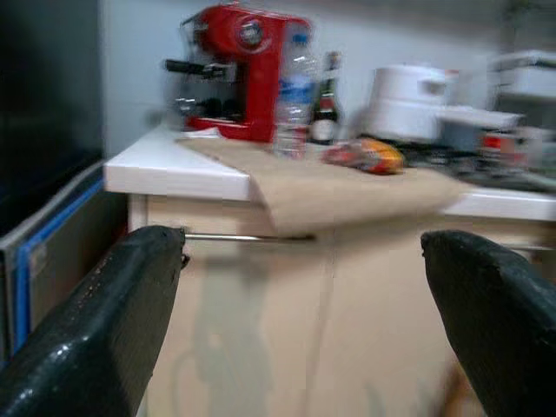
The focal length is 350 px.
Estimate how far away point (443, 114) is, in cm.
88.1
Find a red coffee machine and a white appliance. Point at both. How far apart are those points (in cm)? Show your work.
Red coffee machine: at (247, 69), depth ≈ 80.6 cm
White appliance: at (413, 99), depth ≈ 87.5 cm
Difference in the image plane ≈ 41.3 cm
Depth difference = 87.5 - 80.6 = 6.9 cm
Straight-line distance = sqrt(difference in the image plane^2 + depth difference^2) = sqrt(41.3^2 + 6.9^2) = 41.9 cm
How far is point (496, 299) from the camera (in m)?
0.068
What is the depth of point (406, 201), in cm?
55.5
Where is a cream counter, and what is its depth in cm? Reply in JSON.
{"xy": [216, 178], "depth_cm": 49.6}
